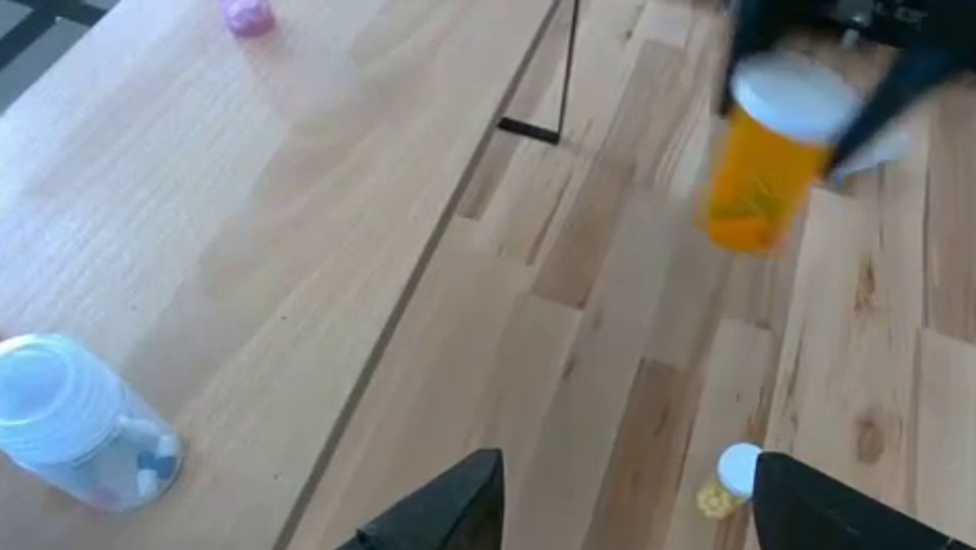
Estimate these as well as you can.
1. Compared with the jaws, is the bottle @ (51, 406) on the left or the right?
left
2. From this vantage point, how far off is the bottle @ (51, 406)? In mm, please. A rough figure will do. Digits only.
176
